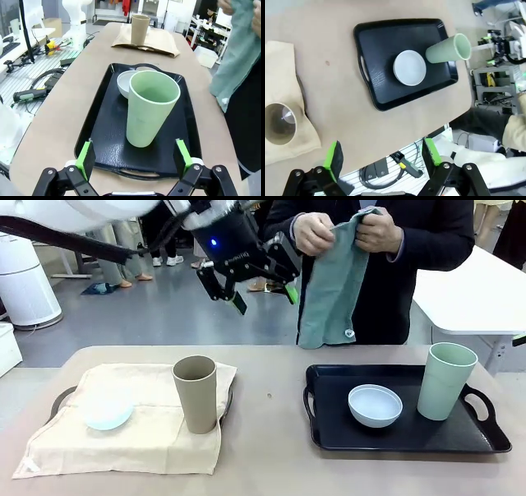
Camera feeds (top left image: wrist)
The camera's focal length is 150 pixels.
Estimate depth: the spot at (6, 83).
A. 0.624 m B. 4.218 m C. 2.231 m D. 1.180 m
A.

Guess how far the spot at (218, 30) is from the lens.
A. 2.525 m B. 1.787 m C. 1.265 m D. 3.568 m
A.

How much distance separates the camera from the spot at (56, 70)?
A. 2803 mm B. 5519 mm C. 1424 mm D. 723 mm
D.

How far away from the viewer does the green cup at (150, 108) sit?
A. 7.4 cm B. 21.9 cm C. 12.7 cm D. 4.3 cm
B.

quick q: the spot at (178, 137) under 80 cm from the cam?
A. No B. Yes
B.

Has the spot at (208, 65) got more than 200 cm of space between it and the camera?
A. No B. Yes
B.

